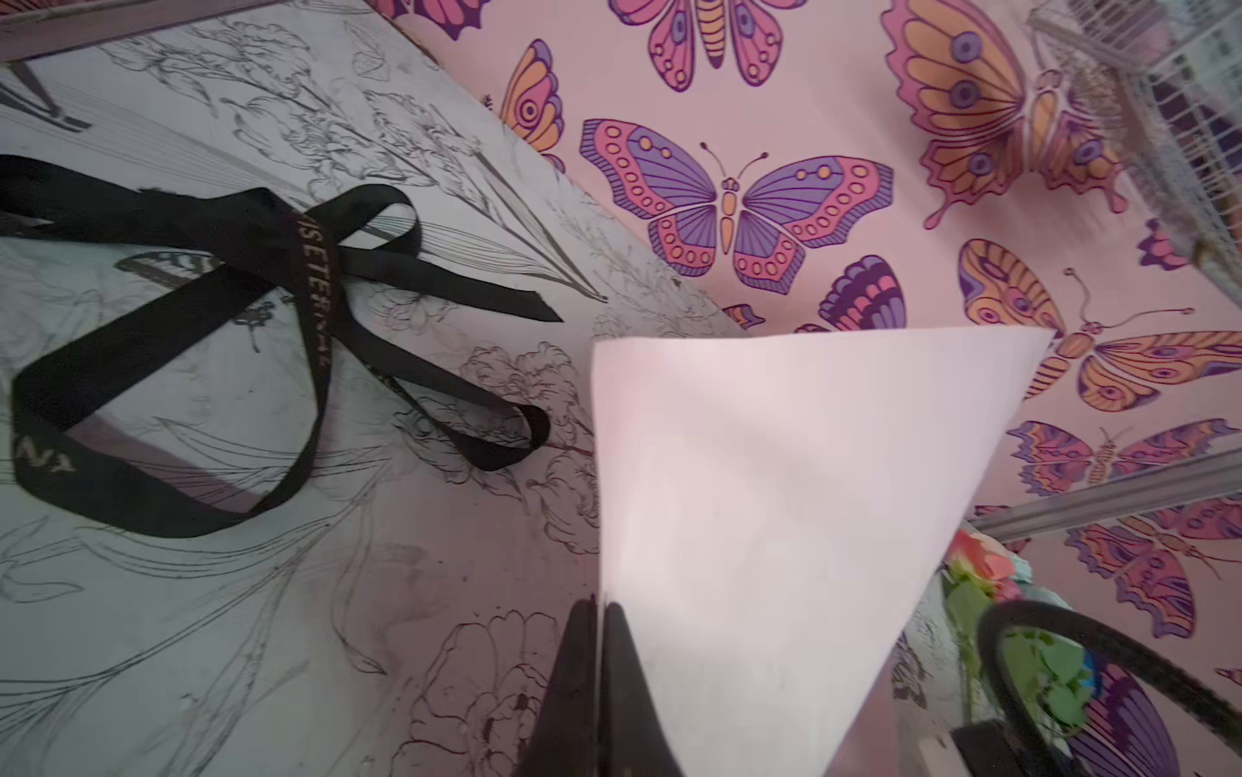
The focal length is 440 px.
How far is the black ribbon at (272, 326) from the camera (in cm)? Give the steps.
True size ≈ 14.9 cm
Edge pixels: (258, 513), (283, 201)
Size in pixels = √((283 − 258)² + (513 − 201)²) = 313 px
Depth = focal length × true size / size in pixels = 440 × 14.9 / 313 = 20.9 cm
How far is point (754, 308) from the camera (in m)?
0.58
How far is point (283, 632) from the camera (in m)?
0.18
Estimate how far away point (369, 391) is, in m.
0.24
